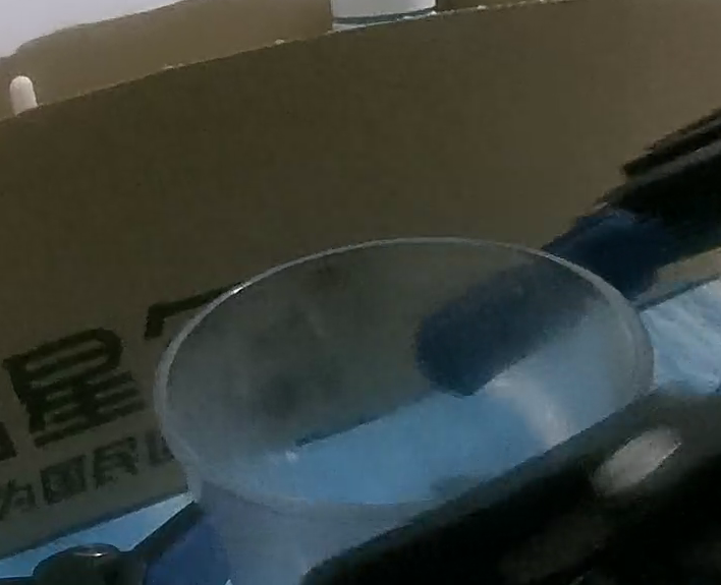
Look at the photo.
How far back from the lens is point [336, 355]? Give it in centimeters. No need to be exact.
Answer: 15
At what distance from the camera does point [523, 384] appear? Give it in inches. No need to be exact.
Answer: 5
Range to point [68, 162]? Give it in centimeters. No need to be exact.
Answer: 17
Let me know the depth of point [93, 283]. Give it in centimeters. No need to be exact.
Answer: 18
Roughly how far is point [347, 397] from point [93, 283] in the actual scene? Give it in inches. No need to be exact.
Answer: 3
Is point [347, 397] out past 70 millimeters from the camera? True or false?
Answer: true
